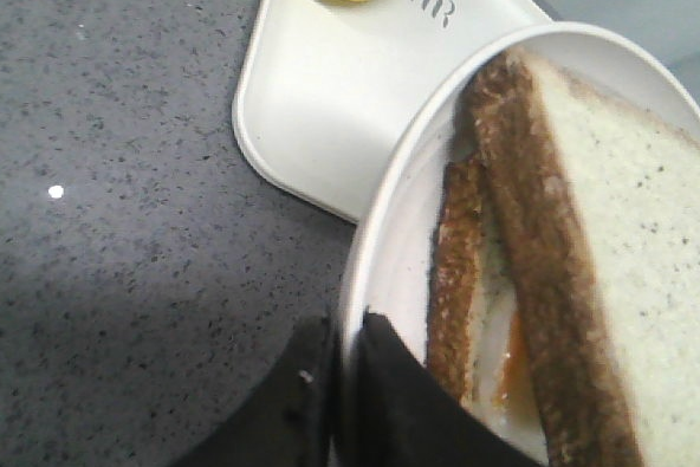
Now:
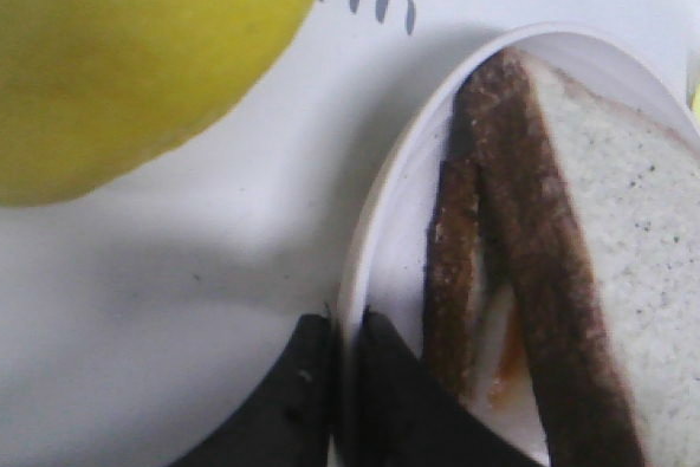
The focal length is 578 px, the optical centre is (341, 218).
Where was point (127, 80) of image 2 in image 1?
out of view
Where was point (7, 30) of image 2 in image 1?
out of view
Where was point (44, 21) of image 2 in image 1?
out of view
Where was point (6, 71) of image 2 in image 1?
out of view
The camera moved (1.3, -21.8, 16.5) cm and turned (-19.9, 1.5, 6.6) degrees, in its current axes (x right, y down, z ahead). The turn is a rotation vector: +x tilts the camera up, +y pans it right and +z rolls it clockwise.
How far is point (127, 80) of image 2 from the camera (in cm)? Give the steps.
Same point in image 1: out of view, so can't triangulate
Depth ≈ 7.3 cm
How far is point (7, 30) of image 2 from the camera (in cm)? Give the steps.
Same point in image 1: out of view, so can't triangulate
Depth ≈ 6.5 cm
